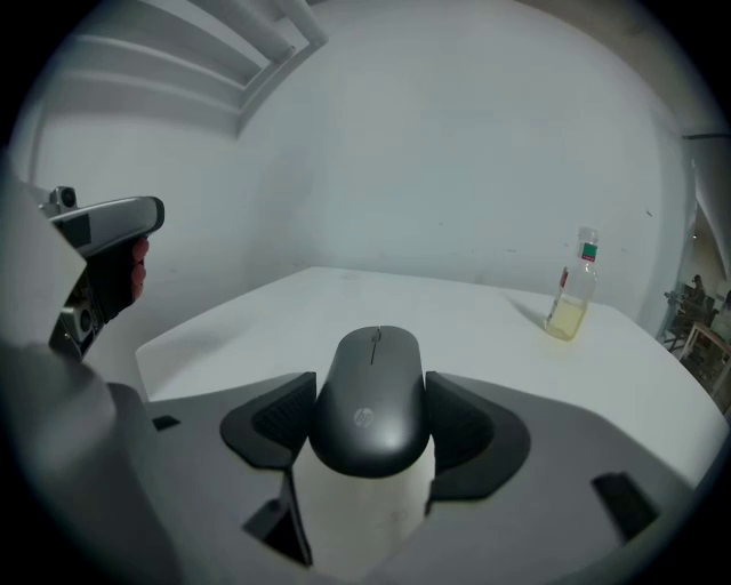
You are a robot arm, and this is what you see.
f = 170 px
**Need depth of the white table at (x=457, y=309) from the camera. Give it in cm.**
34.3 cm.

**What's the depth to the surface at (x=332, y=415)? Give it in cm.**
7.2 cm.

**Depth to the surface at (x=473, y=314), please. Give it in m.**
0.319 m.

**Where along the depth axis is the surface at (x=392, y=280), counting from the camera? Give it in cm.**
51.0 cm.

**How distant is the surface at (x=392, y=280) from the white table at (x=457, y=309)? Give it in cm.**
21.7 cm.

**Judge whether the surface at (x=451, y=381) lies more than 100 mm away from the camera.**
No.

